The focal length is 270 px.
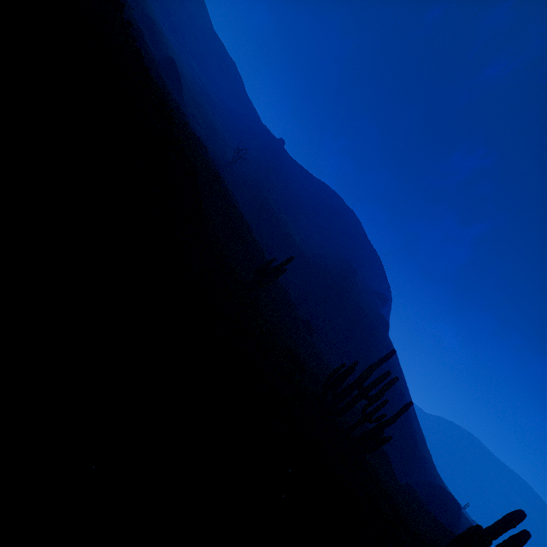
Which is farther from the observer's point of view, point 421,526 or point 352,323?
point 352,323

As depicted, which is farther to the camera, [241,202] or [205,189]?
[241,202]

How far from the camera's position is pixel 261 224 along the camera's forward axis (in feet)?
171

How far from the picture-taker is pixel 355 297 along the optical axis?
2346 inches

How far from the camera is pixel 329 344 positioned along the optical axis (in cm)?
4500

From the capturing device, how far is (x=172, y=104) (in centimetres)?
2553

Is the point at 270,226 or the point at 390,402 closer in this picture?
the point at 390,402

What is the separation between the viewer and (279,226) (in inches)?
2271

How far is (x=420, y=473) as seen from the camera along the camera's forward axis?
4406 cm

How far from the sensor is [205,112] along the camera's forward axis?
63094 millimetres

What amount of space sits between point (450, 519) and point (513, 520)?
35.8 m

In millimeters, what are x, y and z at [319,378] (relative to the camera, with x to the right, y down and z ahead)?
(4135, 9469, 24734)

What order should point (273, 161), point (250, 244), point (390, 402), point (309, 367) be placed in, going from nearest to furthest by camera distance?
point (309, 367)
point (250, 244)
point (390, 402)
point (273, 161)

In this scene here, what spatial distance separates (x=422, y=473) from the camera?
44562mm

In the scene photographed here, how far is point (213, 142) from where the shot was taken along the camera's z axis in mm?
60906

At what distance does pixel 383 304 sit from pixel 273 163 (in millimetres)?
49365

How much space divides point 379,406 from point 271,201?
2137 inches

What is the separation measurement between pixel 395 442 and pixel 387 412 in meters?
3.91

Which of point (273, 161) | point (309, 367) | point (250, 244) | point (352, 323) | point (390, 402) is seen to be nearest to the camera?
point (309, 367)

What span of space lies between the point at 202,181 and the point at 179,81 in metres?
35.1

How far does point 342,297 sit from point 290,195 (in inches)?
1361

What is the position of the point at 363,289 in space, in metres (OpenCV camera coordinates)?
(23.20, 4.07, 70.38)

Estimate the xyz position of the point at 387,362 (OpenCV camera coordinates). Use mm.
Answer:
(22880, 17910, 54844)
